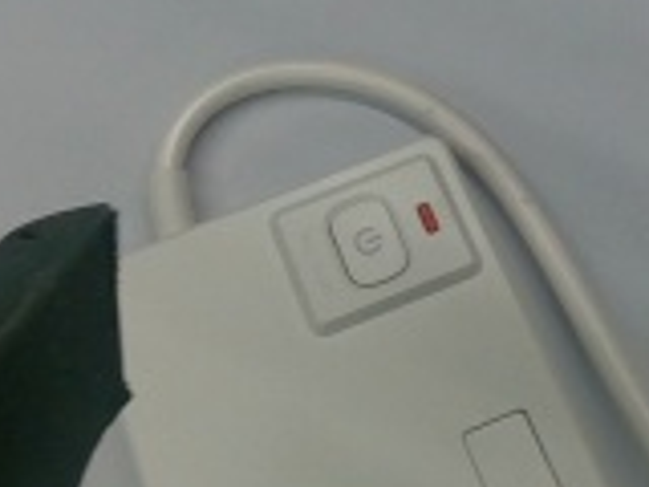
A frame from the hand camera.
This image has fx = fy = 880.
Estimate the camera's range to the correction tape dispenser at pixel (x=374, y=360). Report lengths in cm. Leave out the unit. Correction tape dispenser not visible
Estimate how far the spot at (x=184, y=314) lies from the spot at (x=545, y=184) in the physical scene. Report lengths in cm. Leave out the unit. 9.2
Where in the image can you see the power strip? (x=375, y=472)
